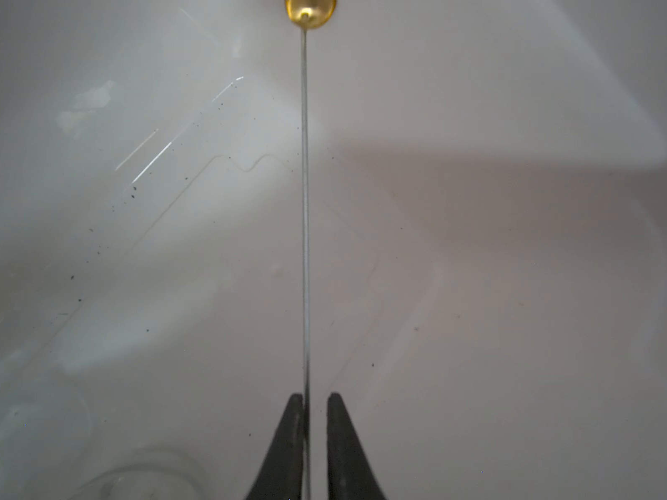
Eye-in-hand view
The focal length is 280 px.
Which has more distance from the camera: the spot at x=84, y=391 or the spot at x=413, y=318?
=> It's the spot at x=413, y=318.
Which has more distance from the camera: the spot at x=374, y=185 or the spot at x=537, y=375?
=> It's the spot at x=537, y=375.
Which has more distance from the camera: the spot at x=103, y=371 or the spot at x=533, y=448?
=> It's the spot at x=533, y=448.
Report the depth value at the spot at x=512, y=421.
=> Around 213 mm.
